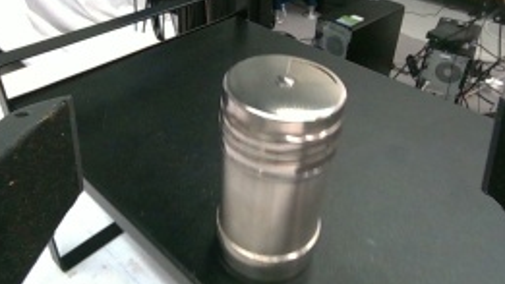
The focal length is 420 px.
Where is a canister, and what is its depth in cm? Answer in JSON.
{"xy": [281, 167], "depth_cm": 13.2}
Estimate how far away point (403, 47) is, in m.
2.181
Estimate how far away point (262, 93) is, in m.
0.134
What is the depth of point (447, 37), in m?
1.463
